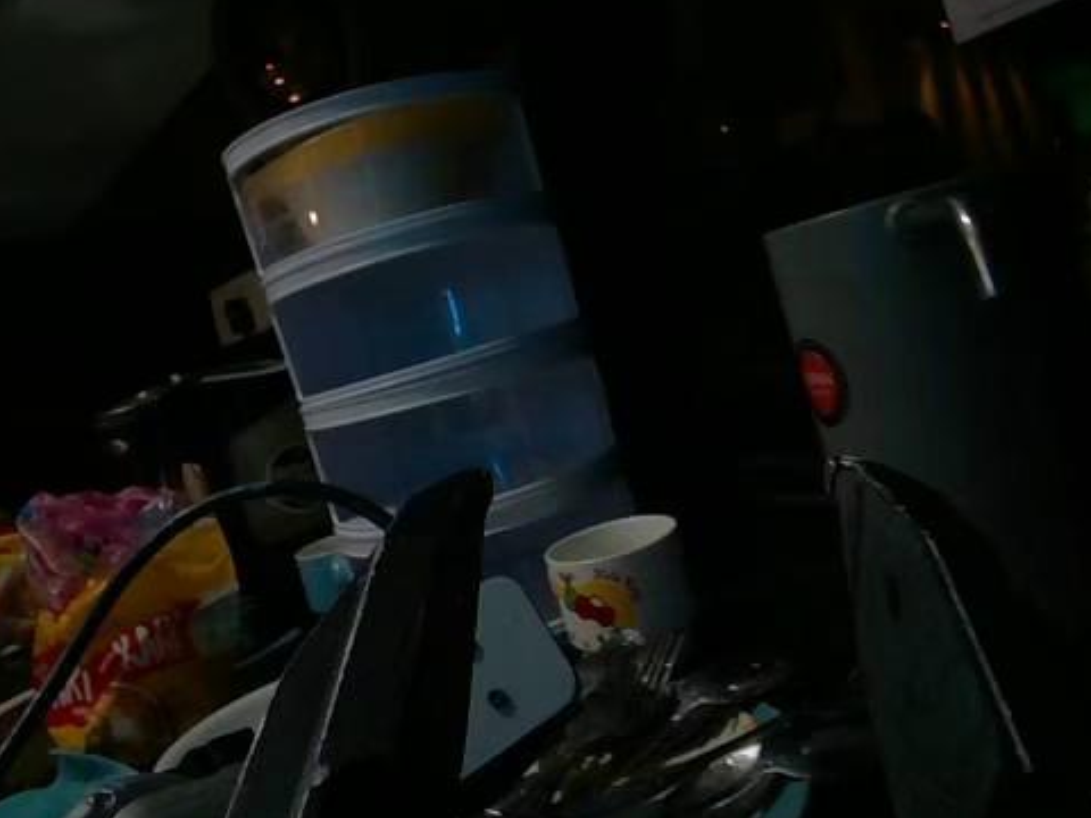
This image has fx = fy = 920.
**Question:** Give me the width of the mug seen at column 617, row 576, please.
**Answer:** 80 mm

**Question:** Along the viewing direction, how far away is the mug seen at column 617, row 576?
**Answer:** 537 mm

